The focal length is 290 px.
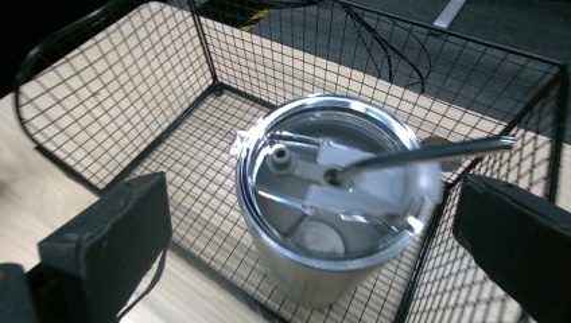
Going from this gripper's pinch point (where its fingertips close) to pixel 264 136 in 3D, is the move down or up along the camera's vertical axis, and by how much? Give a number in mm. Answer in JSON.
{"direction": "up", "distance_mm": 18}

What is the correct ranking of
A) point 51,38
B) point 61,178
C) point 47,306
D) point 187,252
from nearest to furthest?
1. point 47,306
2. point 51,38
3. point 187,252
4. point 61,178

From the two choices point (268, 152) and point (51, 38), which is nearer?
point (268, 152)

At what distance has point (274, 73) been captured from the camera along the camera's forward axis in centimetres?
41.4

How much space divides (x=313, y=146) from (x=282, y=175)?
0.068 feet

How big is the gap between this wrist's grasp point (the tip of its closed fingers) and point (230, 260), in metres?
0.20

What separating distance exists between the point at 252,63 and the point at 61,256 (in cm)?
41.0

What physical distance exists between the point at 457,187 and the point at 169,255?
0.980 ft

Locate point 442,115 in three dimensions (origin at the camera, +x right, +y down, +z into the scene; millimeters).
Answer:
(192, -56, 356)

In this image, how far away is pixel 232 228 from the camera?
29.7 cm

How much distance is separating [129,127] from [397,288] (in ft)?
1.17

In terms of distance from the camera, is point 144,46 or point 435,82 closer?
point 144,46

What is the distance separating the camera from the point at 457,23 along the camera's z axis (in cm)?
150.9

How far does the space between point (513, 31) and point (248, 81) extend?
1.69 m

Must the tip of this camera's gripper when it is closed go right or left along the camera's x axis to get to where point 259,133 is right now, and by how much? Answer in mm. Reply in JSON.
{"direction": "left", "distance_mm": 21}

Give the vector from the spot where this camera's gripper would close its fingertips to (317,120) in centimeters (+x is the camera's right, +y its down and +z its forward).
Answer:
(0.7, -2.7, 3.3)

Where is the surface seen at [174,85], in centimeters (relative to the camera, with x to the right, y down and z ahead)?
(-15.6, -10.7, 41.2)

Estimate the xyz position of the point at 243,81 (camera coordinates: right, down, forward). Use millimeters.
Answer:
(-58, -111, 408)

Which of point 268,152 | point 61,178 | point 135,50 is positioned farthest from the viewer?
point 135,50

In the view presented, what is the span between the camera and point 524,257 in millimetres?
64

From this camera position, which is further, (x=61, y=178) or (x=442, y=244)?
(x=61, y=178)

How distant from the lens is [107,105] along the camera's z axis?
394mm

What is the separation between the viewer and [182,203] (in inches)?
12.34

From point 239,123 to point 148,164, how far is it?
0.12 metres

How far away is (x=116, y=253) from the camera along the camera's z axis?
0.202 feet

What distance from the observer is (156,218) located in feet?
0.25

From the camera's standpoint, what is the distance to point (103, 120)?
1.248ft
